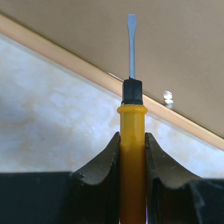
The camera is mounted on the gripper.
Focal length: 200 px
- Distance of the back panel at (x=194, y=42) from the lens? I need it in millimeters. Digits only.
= 226
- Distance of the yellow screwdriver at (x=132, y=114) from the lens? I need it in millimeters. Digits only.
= 124
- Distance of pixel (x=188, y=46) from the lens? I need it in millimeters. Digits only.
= 227
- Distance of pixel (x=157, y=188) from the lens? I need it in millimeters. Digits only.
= 73
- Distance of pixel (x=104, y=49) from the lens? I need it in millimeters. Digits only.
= 222
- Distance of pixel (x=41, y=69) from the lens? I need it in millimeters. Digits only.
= 230
